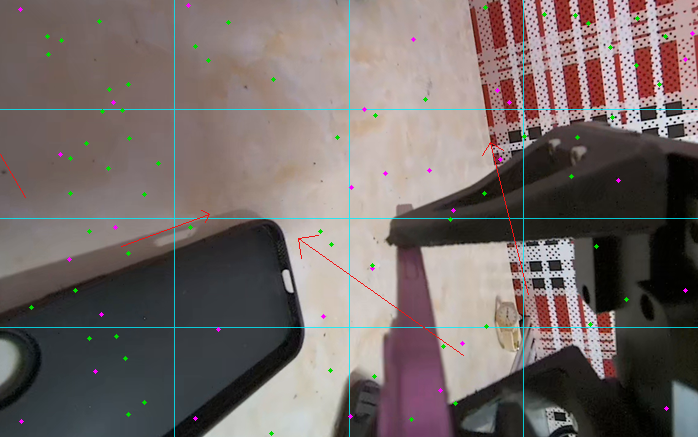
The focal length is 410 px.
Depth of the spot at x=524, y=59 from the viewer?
59.8 centimeters

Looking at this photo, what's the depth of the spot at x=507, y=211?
11.0 centimeters

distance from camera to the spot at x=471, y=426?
14.2 centimeters

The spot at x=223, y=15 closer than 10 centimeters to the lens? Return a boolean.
false

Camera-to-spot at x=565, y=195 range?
10.1 centimeters

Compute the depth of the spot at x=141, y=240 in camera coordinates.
19.5 centimeters

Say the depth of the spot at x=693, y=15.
45.5 centimeters

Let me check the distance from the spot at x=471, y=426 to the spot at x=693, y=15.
61.5 centimeters

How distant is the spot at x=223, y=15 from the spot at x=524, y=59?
51.6 centimeters

